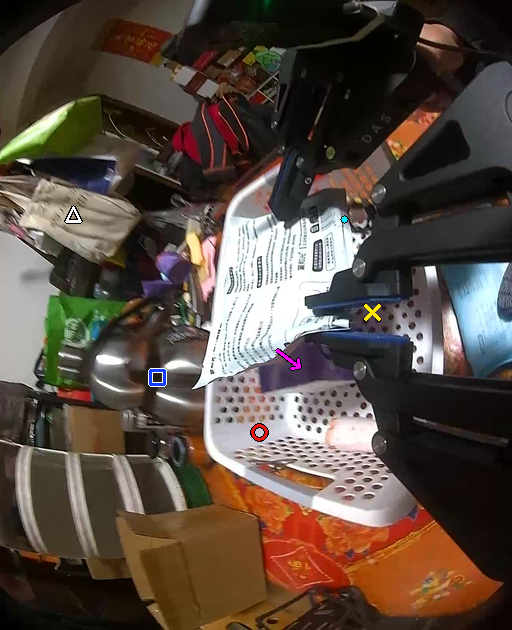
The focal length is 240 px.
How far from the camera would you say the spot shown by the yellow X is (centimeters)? 23.5
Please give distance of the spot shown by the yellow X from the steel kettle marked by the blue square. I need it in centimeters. 27.8
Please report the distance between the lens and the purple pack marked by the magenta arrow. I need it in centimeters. 18.0
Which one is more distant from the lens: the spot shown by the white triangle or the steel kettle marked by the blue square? spot shown by the white triangle
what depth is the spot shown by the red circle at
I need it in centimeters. 25.6
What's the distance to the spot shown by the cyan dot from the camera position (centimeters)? 12.7
